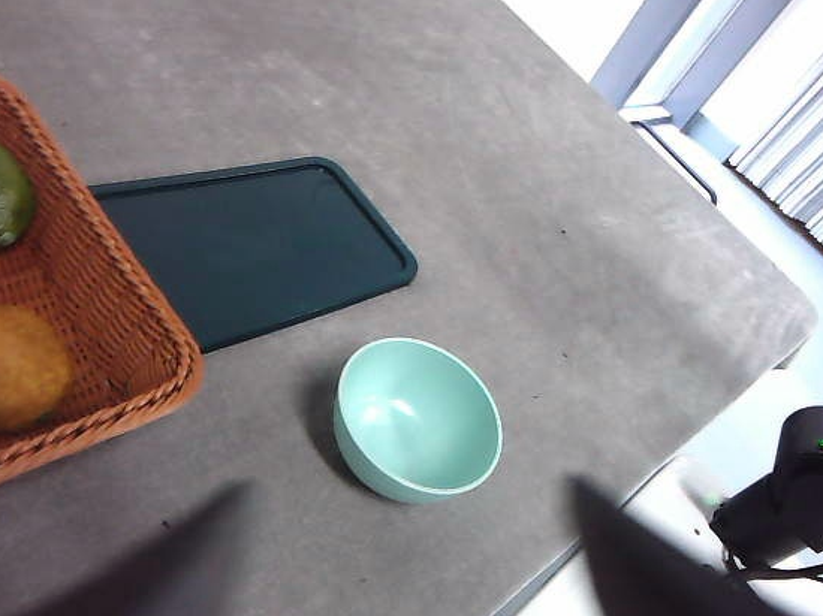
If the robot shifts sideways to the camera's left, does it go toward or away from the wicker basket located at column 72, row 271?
Toward
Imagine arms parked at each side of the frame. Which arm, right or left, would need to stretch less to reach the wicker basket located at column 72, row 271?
Left
